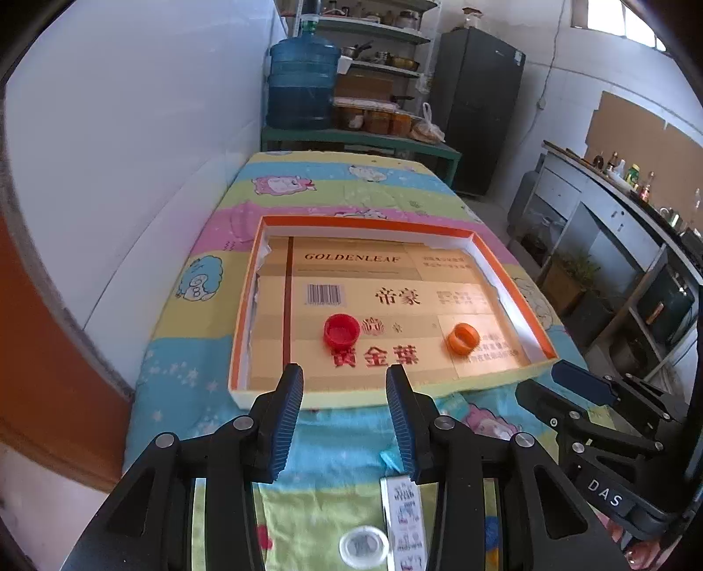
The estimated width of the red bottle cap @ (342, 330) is 1.3 in.
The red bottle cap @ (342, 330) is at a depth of 9.5 in.
